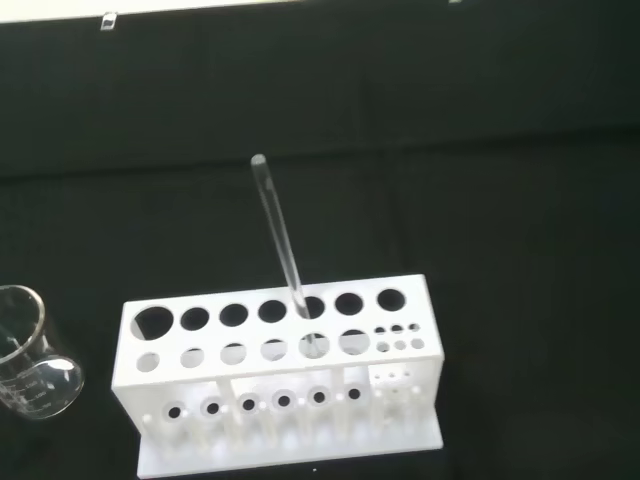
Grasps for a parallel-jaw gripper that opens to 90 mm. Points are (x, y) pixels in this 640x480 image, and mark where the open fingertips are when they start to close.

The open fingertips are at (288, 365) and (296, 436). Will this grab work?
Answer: No

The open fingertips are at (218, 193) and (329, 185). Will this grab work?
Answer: Yes

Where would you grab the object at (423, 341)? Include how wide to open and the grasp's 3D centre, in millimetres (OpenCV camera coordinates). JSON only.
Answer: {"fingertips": [[231, 208], [302, 196]], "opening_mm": 40, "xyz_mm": [-31, -21, 343]}

